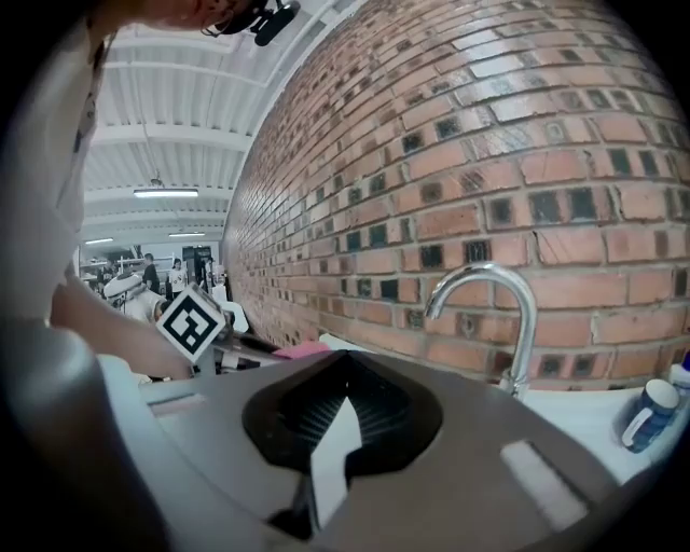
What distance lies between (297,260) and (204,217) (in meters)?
4.37

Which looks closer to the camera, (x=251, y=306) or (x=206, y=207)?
(x=251, y=306)

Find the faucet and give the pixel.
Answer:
(527, 323)

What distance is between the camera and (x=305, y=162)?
562 millimetres

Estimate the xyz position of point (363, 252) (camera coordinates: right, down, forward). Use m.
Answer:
(0.043, -0.051, 0.397)

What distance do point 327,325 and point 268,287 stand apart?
63.4cm

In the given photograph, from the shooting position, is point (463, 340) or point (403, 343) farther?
point (403, 343)

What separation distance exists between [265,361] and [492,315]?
0.35m

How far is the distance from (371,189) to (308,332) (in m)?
0.58

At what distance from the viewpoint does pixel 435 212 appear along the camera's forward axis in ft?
0.87

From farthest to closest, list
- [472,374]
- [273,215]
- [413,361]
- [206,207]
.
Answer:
[206,207] > [273,215] > [413,361] > [472,374]

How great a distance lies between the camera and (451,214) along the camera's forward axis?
24.4 centimetres

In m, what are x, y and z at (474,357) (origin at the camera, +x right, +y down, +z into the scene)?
(0.228, 0.149, 0.226)

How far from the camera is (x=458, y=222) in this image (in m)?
0.24

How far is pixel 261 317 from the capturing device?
1.26 meters

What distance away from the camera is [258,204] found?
1.08 metres

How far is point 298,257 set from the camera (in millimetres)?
651

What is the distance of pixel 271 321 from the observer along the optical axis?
1.05 meters
